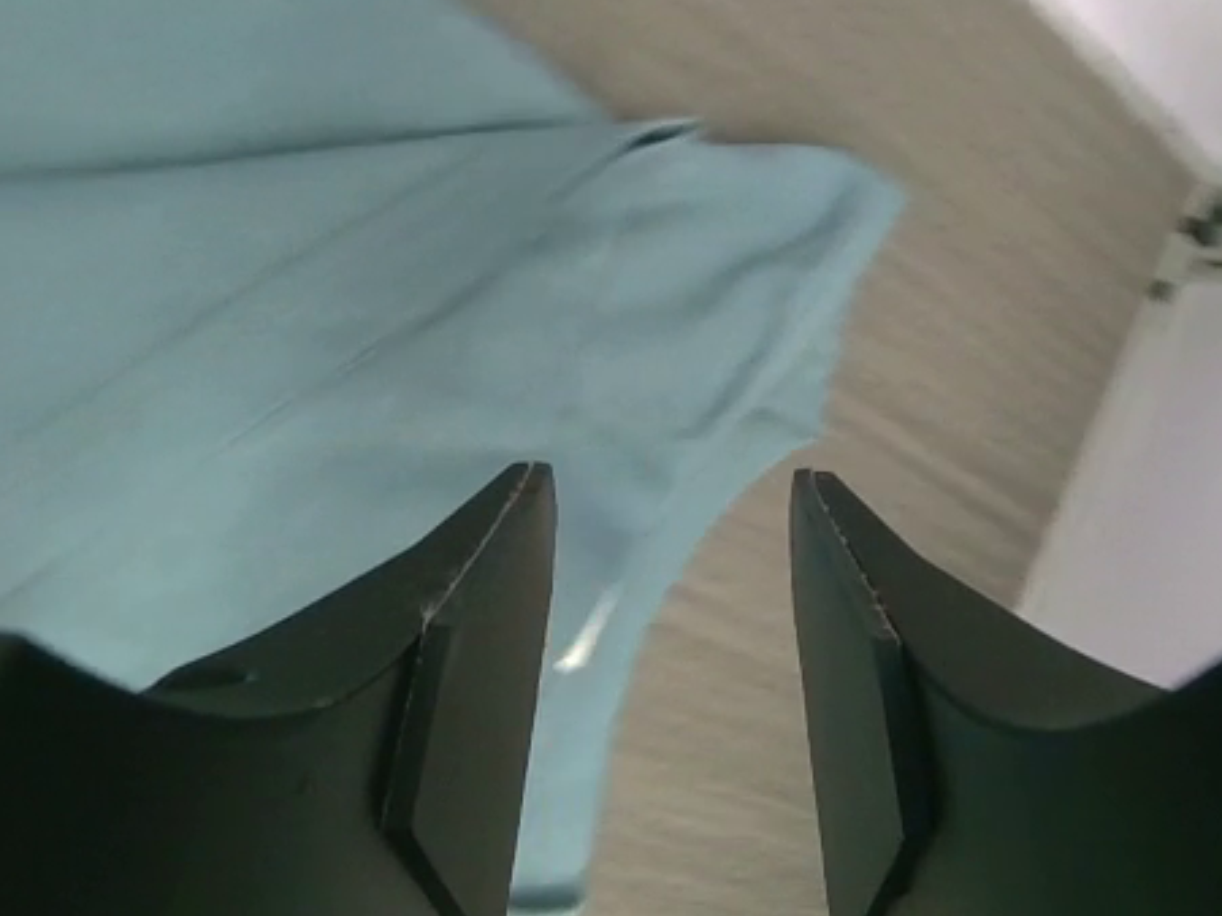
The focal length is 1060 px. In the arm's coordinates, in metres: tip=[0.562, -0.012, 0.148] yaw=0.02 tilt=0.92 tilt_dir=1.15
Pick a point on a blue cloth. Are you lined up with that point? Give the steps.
Blue cloth: at (223, 247)
Spot straight below the gripper: (421, 403)
Offset right in the image ≈ -0.044 m
Offset up in the image ≈ 0.037 m
Image right, in the arm's axes = (cos(yaw), sin(yaw)) = (cos(0.02), sin(0.02)) = (1.000, 0.020)
Image up, in the arm's axes = (-sin(yaw), cos(yaw)) = (-0.020, 1.000)
Move = offset right · image right + offset up · image up = -0.044 · (1.000, 0.020) + 0.037 · (-0.020, 1.000) = (-0.045, 0.036) m
Goal = tip + move = (0.562, -0.012) + (-0.045, 0.036) = (0.517, 0.024) m
Distance to move = √((-0.045)² + 0.036²) = 0.058 m
Lined up (within 0.02 m)? 0.058 ≥ 0.02, so no
